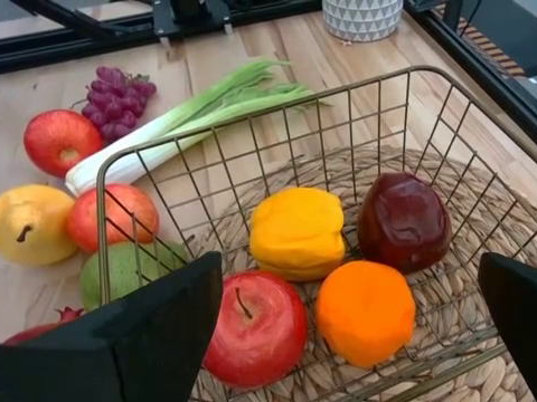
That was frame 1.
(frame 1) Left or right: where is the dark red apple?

right

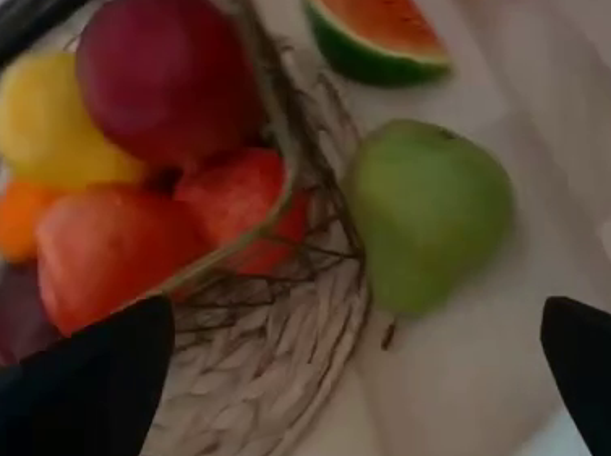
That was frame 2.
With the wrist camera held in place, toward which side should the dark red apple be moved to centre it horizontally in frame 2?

right

